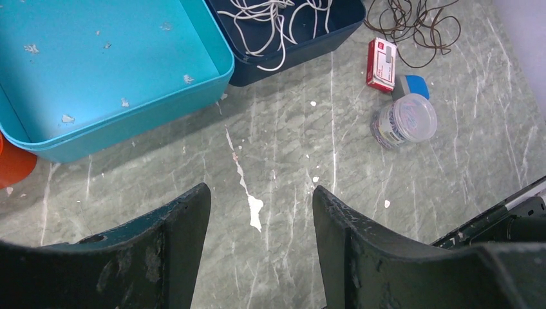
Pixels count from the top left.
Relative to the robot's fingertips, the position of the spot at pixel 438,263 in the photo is lower.
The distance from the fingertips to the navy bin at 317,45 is 22.8 centimeters.
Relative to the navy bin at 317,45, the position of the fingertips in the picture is lower.
